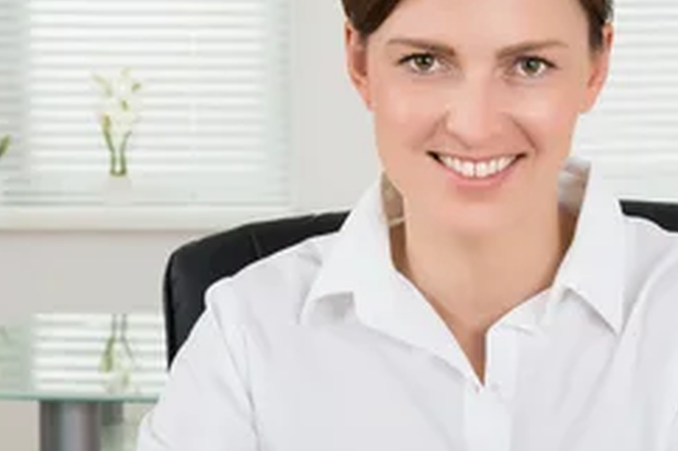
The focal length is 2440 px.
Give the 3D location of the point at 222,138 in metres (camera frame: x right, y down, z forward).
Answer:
(-0.22, -0.16, 4.70)

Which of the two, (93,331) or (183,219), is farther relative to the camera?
(183,219)

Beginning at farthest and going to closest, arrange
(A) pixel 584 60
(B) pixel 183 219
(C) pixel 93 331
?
1. (B) pixel 183 219
2. (C) pixel 93 331
3. (A) pixel 584 60

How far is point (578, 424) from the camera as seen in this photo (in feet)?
6.42

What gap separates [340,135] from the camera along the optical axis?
4.48 metres

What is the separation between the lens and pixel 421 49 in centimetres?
189

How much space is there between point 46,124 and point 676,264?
2.82 metres

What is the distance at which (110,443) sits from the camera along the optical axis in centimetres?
302

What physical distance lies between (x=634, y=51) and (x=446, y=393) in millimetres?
2752

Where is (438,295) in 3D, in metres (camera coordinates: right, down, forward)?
(0.08, 0.06, 2.00)

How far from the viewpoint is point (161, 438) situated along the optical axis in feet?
6.32

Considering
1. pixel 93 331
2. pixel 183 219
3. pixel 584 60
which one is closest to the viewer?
pixel 584 60

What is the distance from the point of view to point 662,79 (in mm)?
4636

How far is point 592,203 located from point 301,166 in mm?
2503

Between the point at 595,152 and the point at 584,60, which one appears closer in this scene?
the point at 584,60

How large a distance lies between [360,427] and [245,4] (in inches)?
109

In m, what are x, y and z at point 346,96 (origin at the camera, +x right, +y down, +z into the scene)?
(0.01, -0.23, 4.46)

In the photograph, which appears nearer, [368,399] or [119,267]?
[368,399]

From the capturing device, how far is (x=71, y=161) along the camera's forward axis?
4.71m

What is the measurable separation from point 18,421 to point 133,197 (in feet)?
1.56

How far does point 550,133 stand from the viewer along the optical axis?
1.89m

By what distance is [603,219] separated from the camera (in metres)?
2.00

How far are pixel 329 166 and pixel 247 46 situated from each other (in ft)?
1.13
